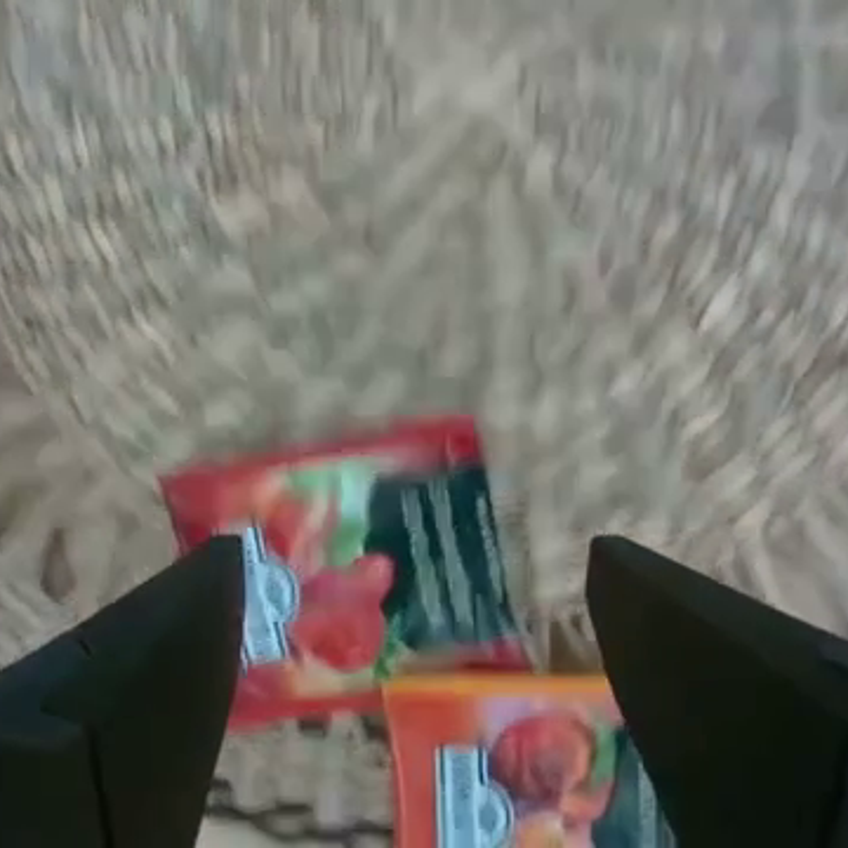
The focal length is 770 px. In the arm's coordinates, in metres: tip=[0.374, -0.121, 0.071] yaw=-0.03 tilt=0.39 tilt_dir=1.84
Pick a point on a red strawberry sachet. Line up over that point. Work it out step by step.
Red strawberry sachet: pixel (359, 514)
Spot straight below the gripper: (425, 511)
Gap right in the image ≈ -0.015 m
Gap up in the image ≈ 0.000 m
Image right, in the arm's axes = (cos(yaw), sin(yaw)) = (cos(-0.03), sin(-0.03)) = (1.000, -0.030)
Image up, in the arm's axes = (-sin(yaw), cos(yaw)) = (0.030, 1.000)
Move = gap right × image right + gap up × image up = -0.015 × (1.000, -0.030) + 0.000 × (0.030, 1.000) = (-0.015, 0.000) m
Target = tip + move = (0.374, -0.121) + (-0.015, 0.000) = (0.359, -0.121) m
Length of the move = √((-0.015)² + 0.000²) = 0.015 m
Already lined up (within 0.02 m)? 0.015 < 0.02, so yes
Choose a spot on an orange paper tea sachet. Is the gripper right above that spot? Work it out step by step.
Orange paper tea sachet: pixel (517, 762)
Spot straight below the gripper: (425, 511)
Gap right in the image ≈ 0.022 m
Gap up in the image ≈ -0.058 m
Image right, in the arm's axes = (cos(yaw), sin(yaw)) = (cos(-0.03), sin(-0.03)) = (1.000, -0.030)
Image up, in the arm's axes = (-sin(yaw), cos(yaw)) = (0.030, 1.000)
Move = gap right × image right + gap up × image up = 0.022 × (1.000, -0.030) + (-0.058) × (0.030, 1.000) = (0.020, -0.059) m
Target = tip + move = (0.374, -0.121) + (0.020, -0.059) = (0.394, -0.180) m
Length of the move = √(0.020² + (-0.059)²) = 0.062 m
Lined up (within 0.02 m)? 0.062 ≥ 0.02, so no
